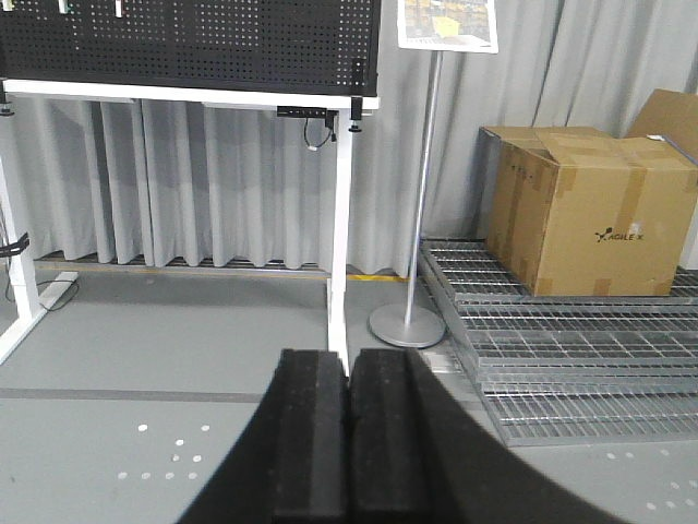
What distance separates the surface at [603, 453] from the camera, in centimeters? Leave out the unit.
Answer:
145.0
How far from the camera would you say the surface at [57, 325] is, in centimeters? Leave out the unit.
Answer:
187.6
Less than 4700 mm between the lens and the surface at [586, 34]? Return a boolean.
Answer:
true
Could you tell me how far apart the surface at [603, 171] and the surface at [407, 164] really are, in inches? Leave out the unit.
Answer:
29.7
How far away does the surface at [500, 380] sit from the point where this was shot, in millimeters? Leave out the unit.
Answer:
1620
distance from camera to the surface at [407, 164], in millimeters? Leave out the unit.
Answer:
2190
